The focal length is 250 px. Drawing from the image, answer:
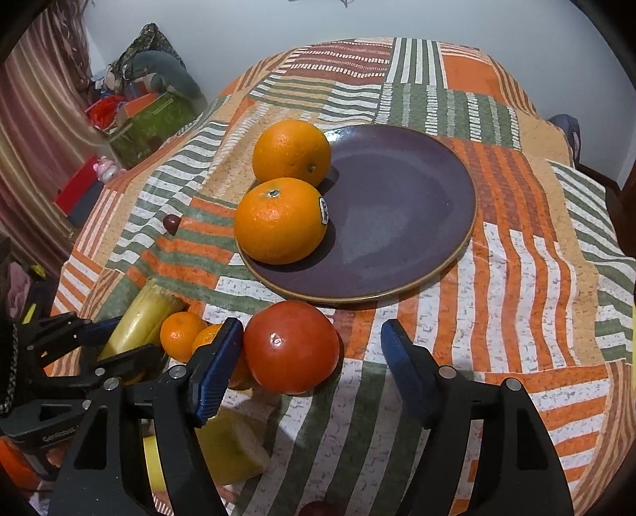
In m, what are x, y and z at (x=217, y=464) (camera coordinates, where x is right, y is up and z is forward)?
(-0.041, -0.089, 0.075)

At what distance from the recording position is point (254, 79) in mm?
346

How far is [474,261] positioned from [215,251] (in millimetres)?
191

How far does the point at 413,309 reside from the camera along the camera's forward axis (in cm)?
12.8

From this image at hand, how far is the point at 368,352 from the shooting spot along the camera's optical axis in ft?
0.38

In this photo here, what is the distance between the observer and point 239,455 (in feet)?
0.26

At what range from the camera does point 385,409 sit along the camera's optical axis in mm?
98

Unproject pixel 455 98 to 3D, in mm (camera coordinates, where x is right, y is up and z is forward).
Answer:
(213, 243, 254)

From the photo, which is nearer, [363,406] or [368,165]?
[363,406]

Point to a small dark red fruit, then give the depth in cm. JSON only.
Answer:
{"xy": [172, 223], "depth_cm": 22.7}

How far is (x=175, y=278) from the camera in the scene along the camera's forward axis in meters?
0.19

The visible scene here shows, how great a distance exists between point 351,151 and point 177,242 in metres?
0.18

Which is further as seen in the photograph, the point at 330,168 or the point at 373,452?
the point at 330,168

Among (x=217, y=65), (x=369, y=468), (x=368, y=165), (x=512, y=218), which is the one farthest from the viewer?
(x=217, y=65)

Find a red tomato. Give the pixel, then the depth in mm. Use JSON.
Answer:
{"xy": [292, 347], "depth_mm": 97}

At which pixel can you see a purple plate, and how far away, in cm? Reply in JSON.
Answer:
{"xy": [398, 206], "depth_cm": 16.9}

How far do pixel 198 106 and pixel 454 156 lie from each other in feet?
5.52

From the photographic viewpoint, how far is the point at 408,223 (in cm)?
15.7

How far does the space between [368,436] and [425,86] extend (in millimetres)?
432

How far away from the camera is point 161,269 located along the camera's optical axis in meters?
0.21
